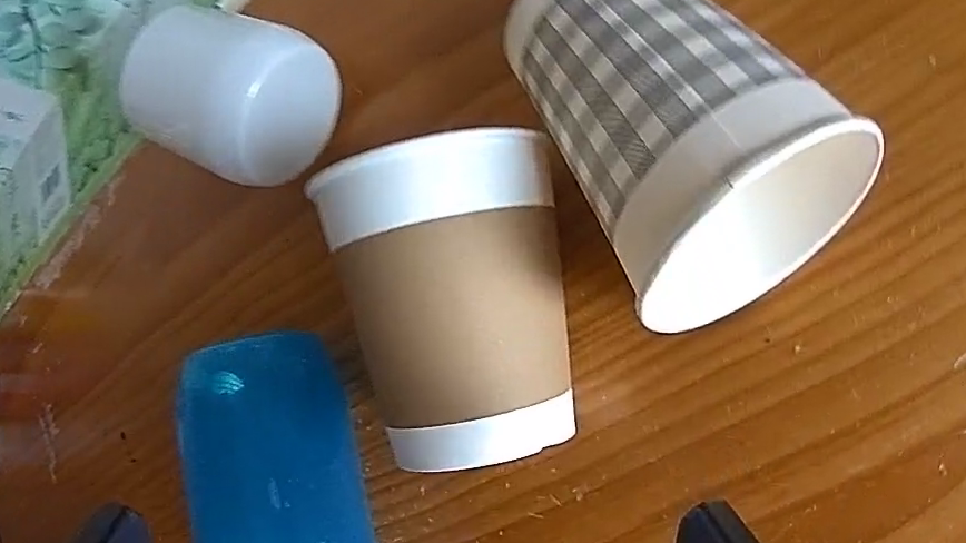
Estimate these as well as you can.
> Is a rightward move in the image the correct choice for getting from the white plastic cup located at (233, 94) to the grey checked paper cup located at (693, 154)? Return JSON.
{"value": "yes"}
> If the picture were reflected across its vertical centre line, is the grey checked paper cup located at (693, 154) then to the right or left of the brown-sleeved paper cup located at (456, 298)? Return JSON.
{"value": "left"}
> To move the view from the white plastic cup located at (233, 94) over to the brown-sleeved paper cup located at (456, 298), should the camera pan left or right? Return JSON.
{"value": "right"}
